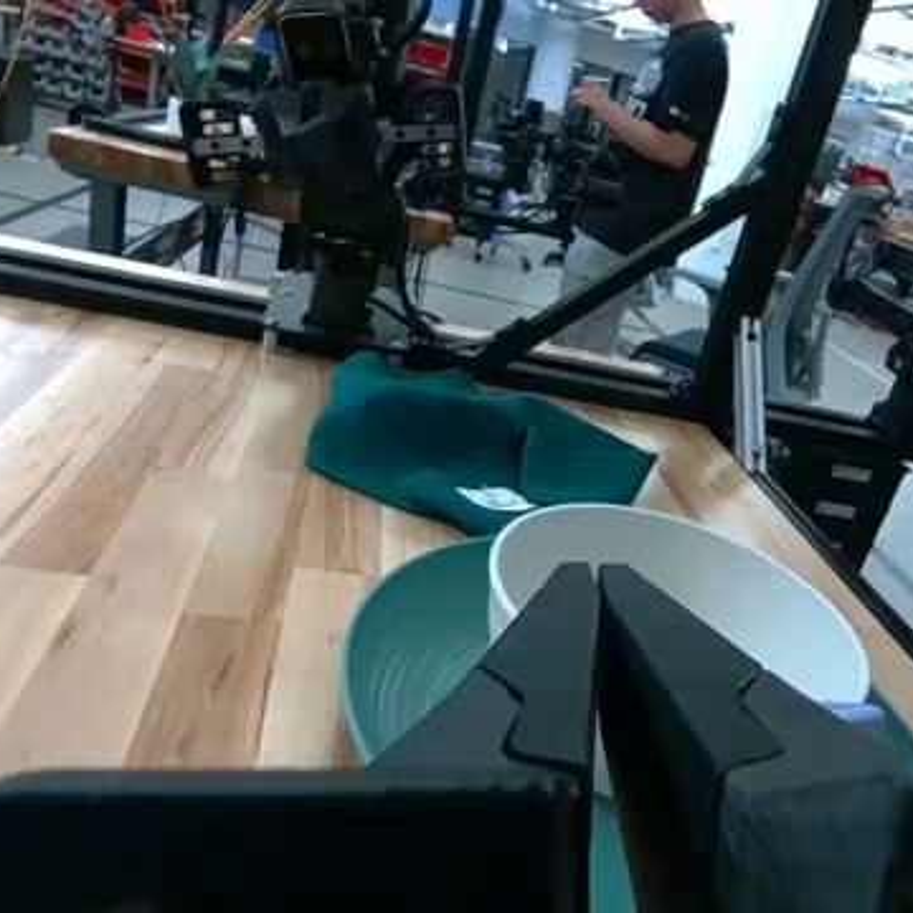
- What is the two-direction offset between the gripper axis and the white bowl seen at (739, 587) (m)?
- 0.085 m right, 0.130 m down.
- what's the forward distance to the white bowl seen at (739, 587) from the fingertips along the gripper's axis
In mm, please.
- 245 mm.
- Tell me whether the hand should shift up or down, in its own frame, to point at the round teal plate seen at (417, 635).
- Down.
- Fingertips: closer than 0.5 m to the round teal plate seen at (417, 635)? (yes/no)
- Yes.
